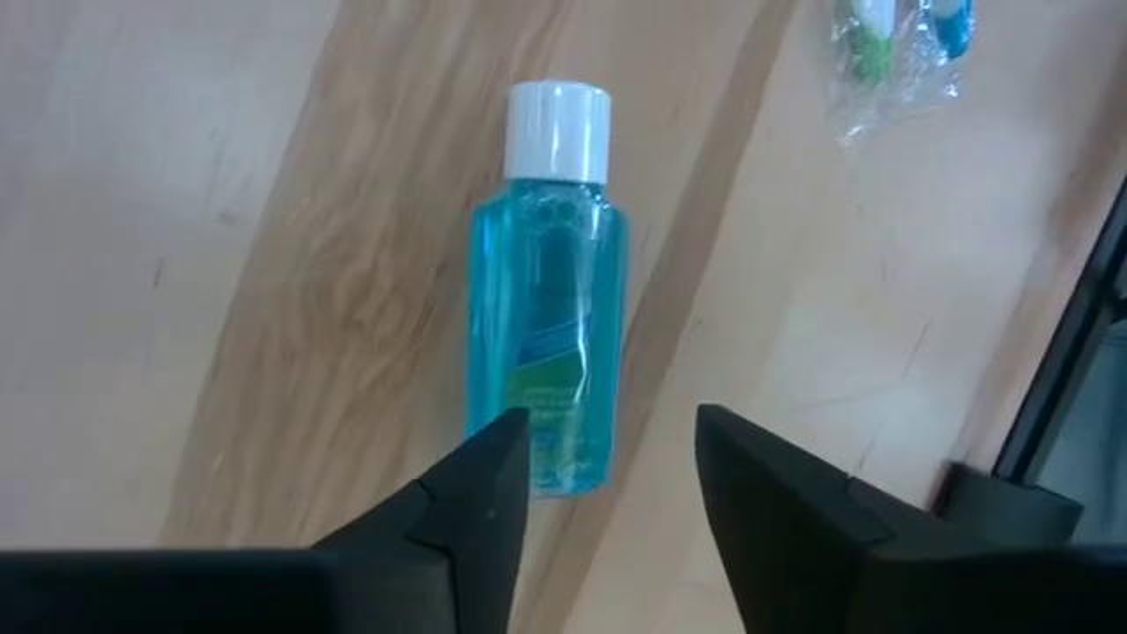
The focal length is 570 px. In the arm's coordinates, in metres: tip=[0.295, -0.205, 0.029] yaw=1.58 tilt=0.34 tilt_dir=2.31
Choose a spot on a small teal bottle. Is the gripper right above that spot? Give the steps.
Small teal bottle: pixel (548, 302)
Where the gripper would land: (592, 399)
Offset right in the image ~ -0.010 m
Offset up in the image ~ 0.022 m
Image right, in the arm's axes = (cos(yaw), sin(yaw)) = (cos(1.58), sin(1.58)) = (-0.009, 1.000)
Image up, in the arm's axes = (-sin(yaw), cos(yaw)) = (-1.000, -0.009)
Move = offset right * image right + offset up * image up = -0.010 * (-0.009, 1.000) + 0.022 * (-1.000, -0.009) = (-0.022, -0.010) m
Goal = tip + move = (0.295, -0.205) + (-0.022, -0.010) = (0.273, -0.215) m
Distance to move = sqrt((-0.022)**2 + (-0.010)**2) = 0.024 m
Lined up (within 0.02 m)? 0.024 >= 0.02, so no
